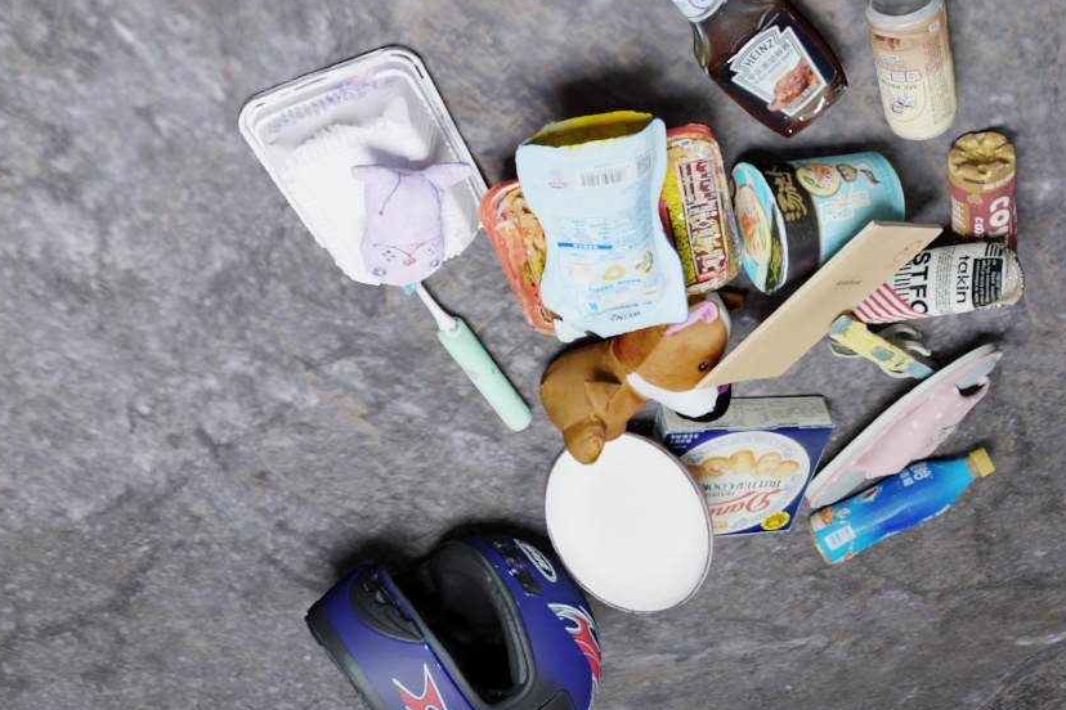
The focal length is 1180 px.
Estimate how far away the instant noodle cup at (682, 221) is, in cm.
93.2
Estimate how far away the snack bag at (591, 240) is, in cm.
86.9
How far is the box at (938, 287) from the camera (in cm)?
106.3
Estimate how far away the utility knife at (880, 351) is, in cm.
111.4
